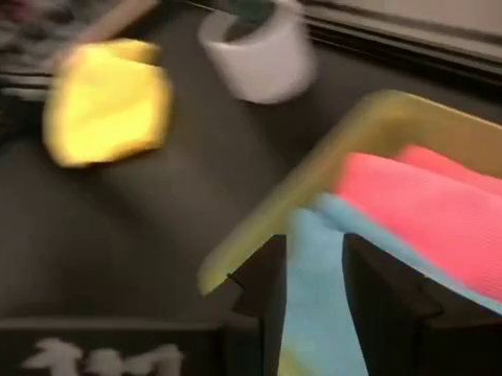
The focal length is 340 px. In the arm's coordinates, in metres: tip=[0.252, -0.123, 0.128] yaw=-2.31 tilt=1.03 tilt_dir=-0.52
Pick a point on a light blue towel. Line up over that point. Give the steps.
Light blue towel: pixel (319, 338)
Going straight down, the gripper lands at: (372, 340)
Gap right in the image ≈ -0.022 m
Gap up in the image ≈ -0.008 m
Image right, in the arm's axes = (cos(yaw), sin(yaw)) = (cos(-2.31), sin(-2.31)) = (-0.674, -0.739)
Image up, in the arm's axes = (-sin(yaw), cos(yaw)) = (0.739, -0.674)
Move = gap right * image right + gap up * image up = -0.022 * (-0.674, -0.739) + (-0.008) * (0.739, -0.674) = (0.009, 0.022) m
New position = tip + move = (0.252, -0.123) + (0.009, 0.022) = (0.261, -0.101) m
Length of the move = sqrt(0.009^2 + 0.022^2) = 0.024 m
Lined up before the move (within 0.02 m)? 0.024 >= 0.02, so no
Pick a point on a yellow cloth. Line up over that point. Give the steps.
Yellow cloth: pixel (108, 103)
Going straight down, the gripper lands at: (372, 340)
Gap right in the image ≈ -0.302 m
Gap up in the image ≈ 0.315 m
Image right, in the arm's axes = (cos(yaw), sin(yaw)) = (cos(-2.31), sin(-2.31)) = (-0.674, -0.739)
Image up, in the arm's axes = (-sin(yaw), cos(yaw)) = (0.739, -0.674)
Move = gap right * image right + gap up * image up = -0.302 * (-0.674, -0.739) + 0.315 * (0.739, -0.674) = (0.436, 0.011) m
New position = tip + move = (0.252, -0.123) + (0.436, 0.011) = (0.688, -0.112) m
Length of the move = sqrt(0.436^2 + 0.011^2) = 0.436 m
Lined up before the move (within 0.02 m)? 0.436 >= 0.02, so no
